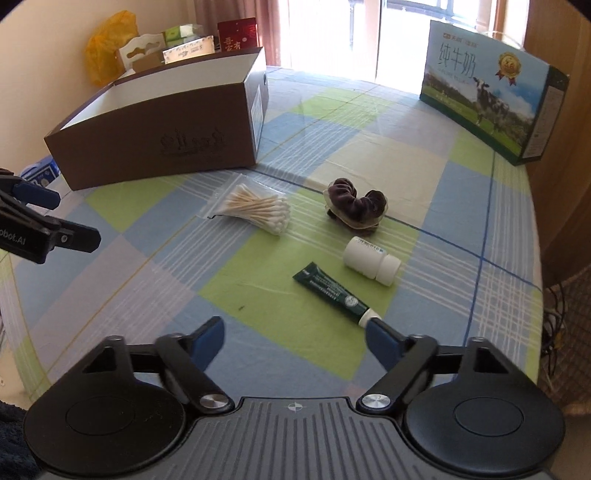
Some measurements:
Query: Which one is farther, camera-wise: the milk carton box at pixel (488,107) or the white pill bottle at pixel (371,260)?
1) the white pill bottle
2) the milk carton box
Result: 2
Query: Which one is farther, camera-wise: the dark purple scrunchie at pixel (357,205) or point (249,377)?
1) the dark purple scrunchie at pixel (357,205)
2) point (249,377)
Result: 1
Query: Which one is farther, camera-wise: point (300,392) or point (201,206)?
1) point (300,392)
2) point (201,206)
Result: 2
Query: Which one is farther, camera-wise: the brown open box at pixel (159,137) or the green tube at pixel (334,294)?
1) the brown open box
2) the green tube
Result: 1
